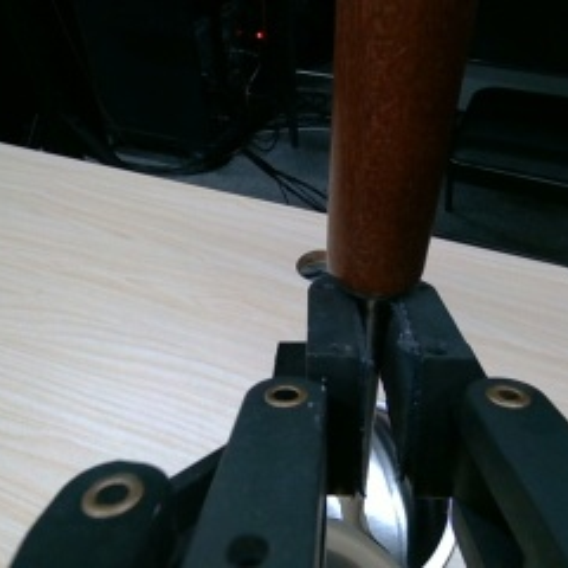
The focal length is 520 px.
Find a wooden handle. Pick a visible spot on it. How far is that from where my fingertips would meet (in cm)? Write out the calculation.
Where the fingertips would meet: pixel (363, 323), depth ~ 11.2 cm
Wooden handle: pixel (403, 39), depth ~ 7.0 cm
Forward = object depth - fingertip depth = 7.0 - 11.2 = -4.2 cm
Right of the fingertips ~ 0.2 cm
Down from the fingertips ~ -4.2 cm
Total distance = sqrt(forward**2 + right**2 + down**2) = sqrt((-4.2)**2 + 0.2**2 + (-4.2)**2) = 5.9 cm
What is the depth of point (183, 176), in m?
1.587
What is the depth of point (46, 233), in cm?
53.1
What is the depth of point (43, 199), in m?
0.572
